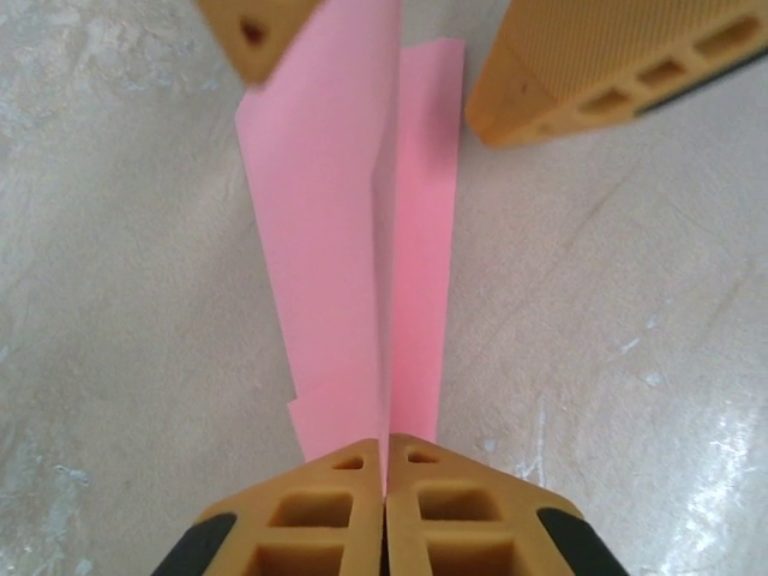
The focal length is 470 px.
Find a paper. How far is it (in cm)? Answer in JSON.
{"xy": [324, 147], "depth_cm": 16.0}
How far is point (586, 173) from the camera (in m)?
0.148
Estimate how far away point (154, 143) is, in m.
0.167
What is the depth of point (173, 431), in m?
0.137
